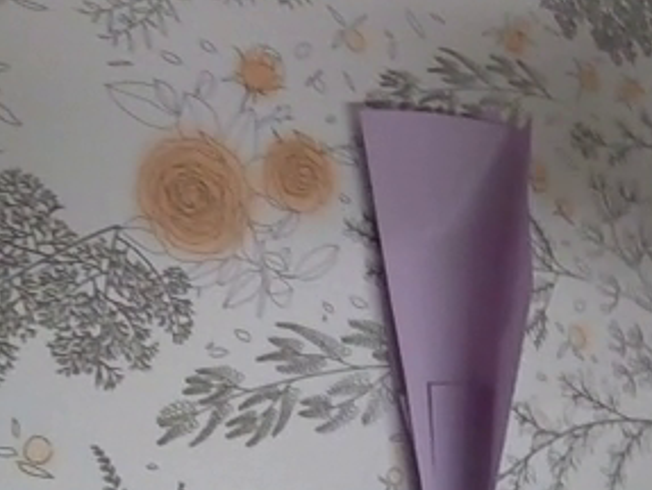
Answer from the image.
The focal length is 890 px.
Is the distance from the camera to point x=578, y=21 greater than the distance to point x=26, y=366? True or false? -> true
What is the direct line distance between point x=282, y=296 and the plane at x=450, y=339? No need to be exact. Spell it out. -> seven centimetres
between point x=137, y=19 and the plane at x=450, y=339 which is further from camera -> the plane at x=450, y=339
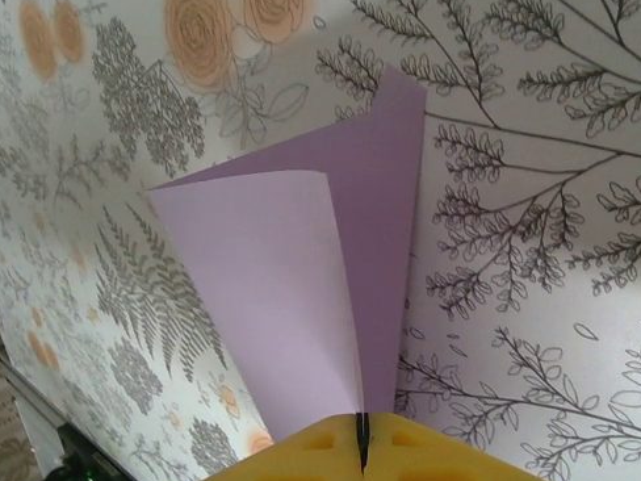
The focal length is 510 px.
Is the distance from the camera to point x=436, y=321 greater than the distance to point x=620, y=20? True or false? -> true
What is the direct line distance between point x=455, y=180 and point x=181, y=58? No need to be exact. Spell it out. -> twelve centimetres
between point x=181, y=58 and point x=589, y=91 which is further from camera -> point x=181, y=58
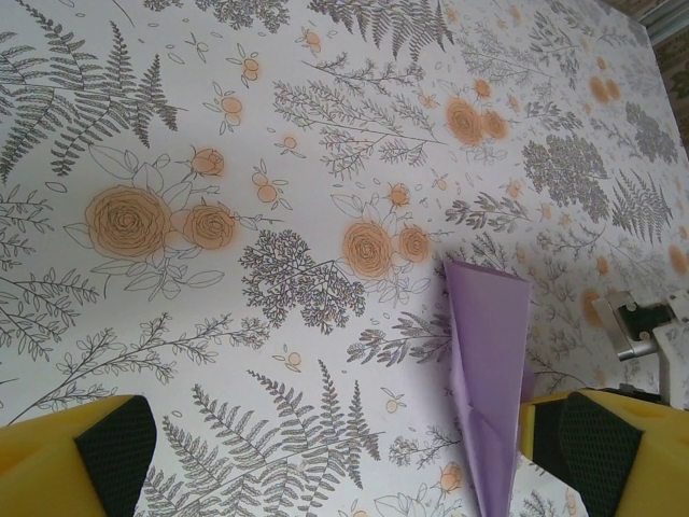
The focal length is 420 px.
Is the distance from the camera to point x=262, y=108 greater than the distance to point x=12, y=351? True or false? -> true
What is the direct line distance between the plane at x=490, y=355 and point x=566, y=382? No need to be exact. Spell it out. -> thirteen centimetres
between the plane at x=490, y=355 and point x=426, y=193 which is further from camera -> point x=426, y=193
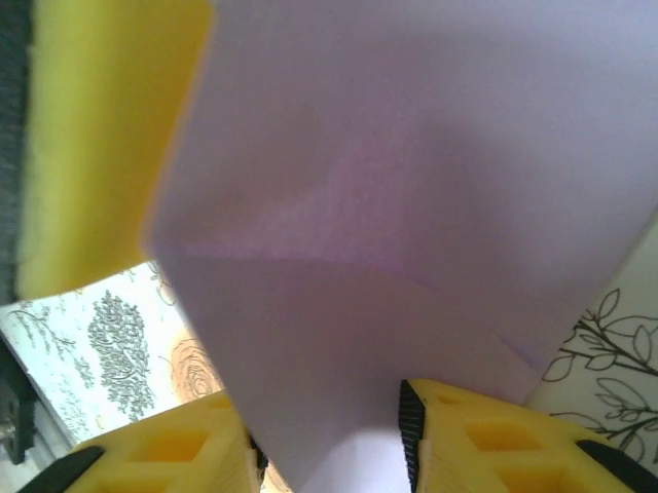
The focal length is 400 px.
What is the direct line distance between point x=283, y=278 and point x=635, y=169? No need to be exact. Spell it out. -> seven centimetres
